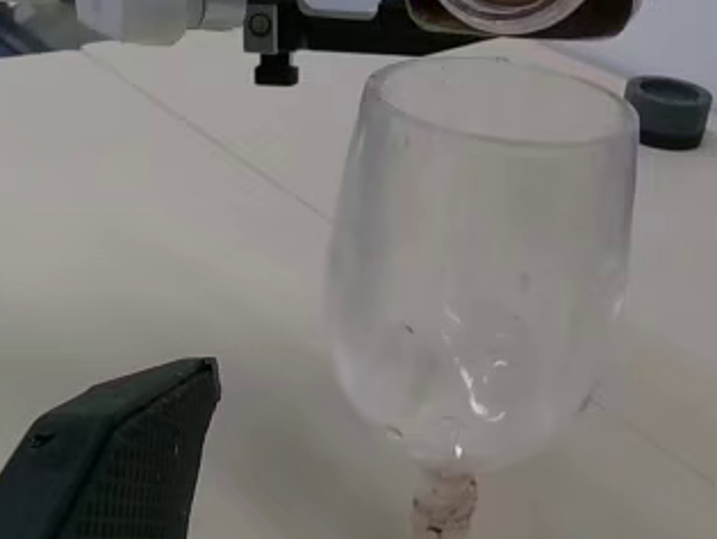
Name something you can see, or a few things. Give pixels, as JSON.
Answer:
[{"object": "upright wine glass", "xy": [465, 349]}]

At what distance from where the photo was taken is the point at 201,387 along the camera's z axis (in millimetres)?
99

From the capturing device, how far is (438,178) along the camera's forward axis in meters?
0.169

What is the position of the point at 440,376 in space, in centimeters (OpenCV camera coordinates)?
(1.8, 2.3, 18.9)

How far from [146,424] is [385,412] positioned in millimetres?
120

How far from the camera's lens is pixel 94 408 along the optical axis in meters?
0.082

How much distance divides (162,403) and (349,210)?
105 mm

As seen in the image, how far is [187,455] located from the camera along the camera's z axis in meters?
0.095

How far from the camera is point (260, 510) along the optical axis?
0.313 m

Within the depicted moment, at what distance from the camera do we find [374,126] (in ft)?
0.571

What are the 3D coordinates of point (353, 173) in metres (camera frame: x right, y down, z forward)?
(0.000, -0.019, 0.183)

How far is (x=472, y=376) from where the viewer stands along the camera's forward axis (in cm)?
18.8

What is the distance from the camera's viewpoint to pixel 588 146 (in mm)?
165

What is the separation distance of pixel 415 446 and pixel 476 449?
0.014m
